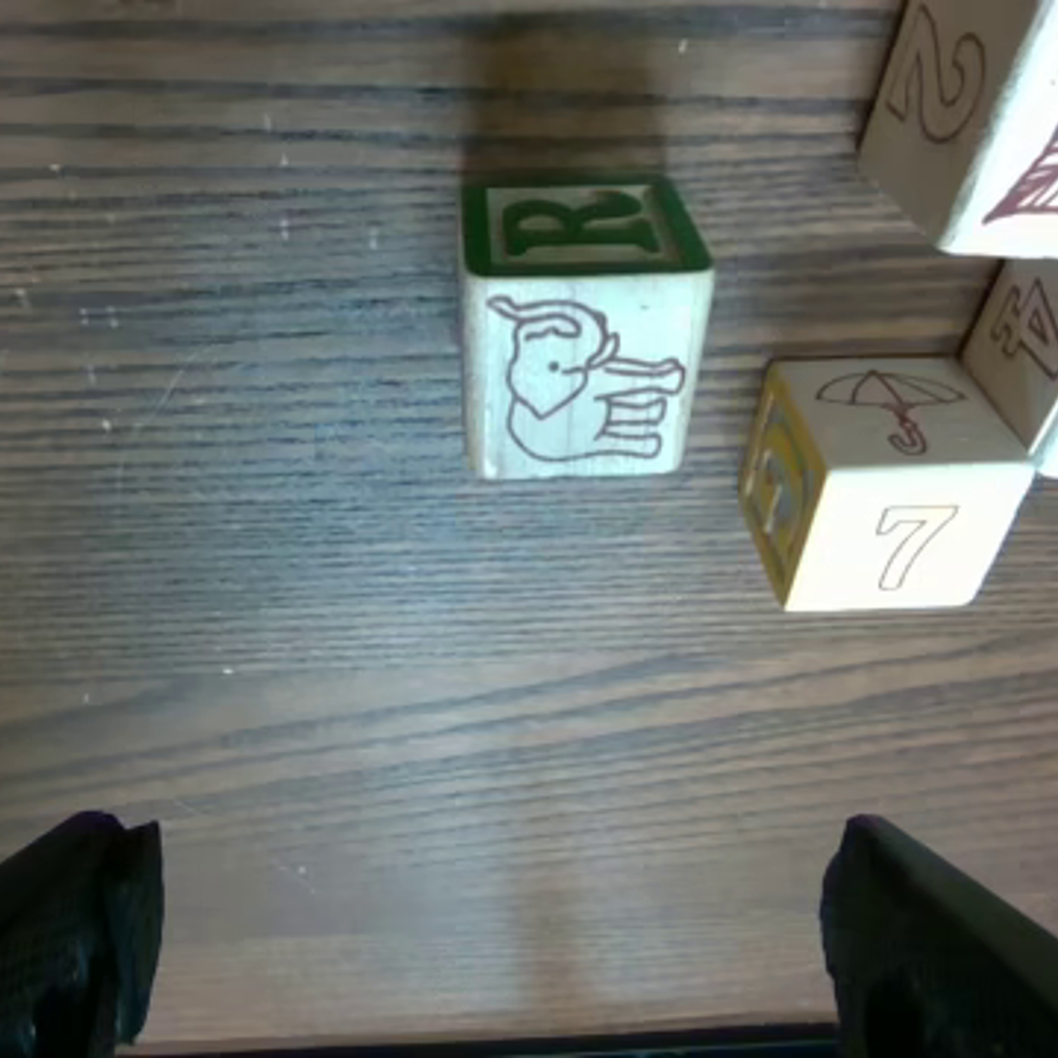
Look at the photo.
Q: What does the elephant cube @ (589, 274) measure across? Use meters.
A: Probably around 0.029 meters.
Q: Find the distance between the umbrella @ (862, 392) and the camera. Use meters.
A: Estimated at 0.146 meters.
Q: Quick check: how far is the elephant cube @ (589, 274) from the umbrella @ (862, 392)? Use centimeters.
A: I get 5.8 centimeters.
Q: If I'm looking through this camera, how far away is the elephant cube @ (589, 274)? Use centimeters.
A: About 11.2 centimeters.
